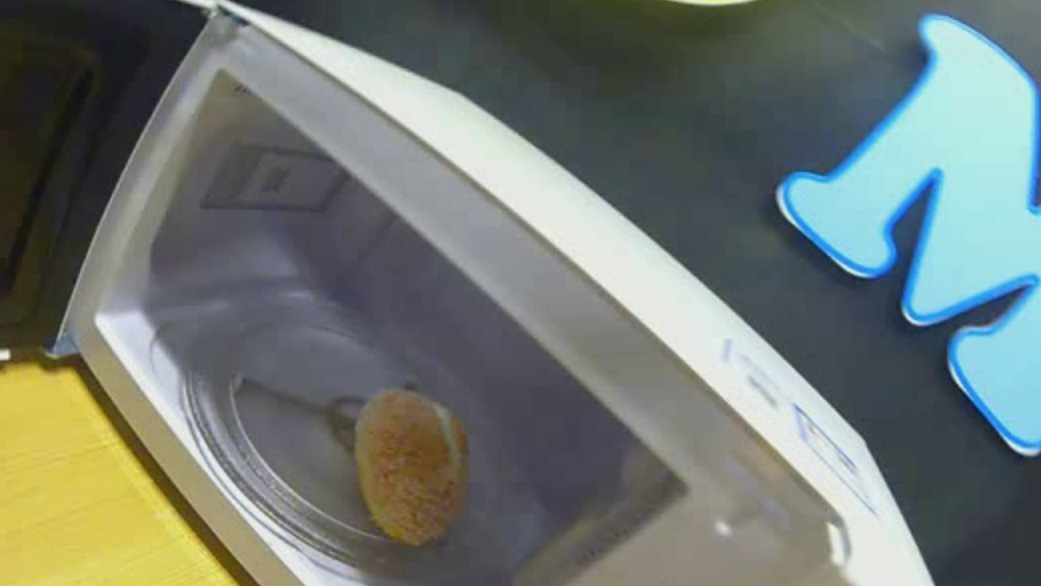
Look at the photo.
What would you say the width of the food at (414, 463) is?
6.3 cm
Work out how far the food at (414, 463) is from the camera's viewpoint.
35.2 cm
